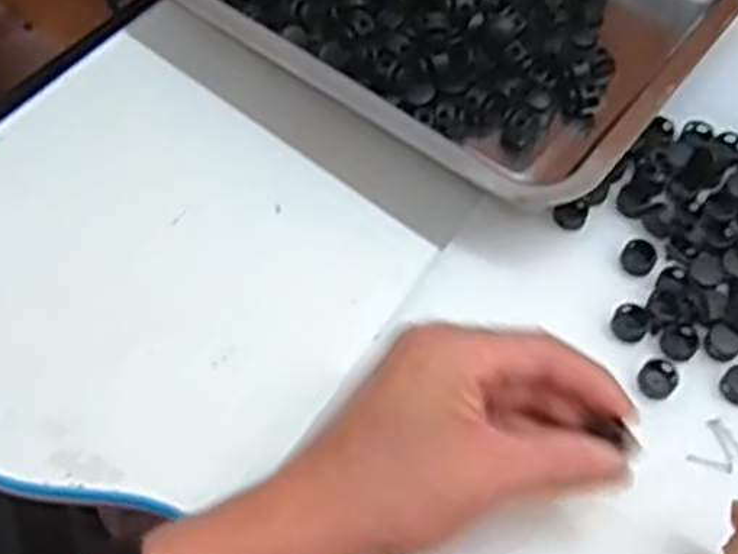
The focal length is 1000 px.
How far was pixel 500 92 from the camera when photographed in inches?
20.54

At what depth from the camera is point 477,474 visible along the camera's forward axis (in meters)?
0.37

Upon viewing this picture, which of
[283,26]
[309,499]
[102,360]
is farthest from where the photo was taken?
[283,26]

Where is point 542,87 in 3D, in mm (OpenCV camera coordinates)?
(93, -101, 520)

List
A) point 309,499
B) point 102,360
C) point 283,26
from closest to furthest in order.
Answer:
point 309,499 < point 102,360 < point 283,26

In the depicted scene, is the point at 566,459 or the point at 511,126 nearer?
the point at 566,459

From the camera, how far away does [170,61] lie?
0.55 metres

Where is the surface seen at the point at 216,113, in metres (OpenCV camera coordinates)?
(-0.081, -0.088, 0.539)

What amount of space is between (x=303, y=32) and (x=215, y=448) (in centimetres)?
22.1

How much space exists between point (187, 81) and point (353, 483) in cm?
27.3

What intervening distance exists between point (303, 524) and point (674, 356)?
19.7 centimetres

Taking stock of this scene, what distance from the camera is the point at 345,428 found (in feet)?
1.23

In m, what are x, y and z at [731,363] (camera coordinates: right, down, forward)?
(0.168, 0.040, 0.455)

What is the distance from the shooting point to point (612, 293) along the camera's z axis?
0.48 m

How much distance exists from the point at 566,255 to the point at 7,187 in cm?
28.5

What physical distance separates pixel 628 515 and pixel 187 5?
0.36 m

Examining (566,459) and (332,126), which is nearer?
(566,459)

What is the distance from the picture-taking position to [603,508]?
422 millimetres

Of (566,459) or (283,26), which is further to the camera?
(283,26)

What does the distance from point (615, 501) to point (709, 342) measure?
3.58 inches

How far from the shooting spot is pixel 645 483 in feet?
1.40

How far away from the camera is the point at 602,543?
41.7 cm

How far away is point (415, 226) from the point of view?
20.01 inches
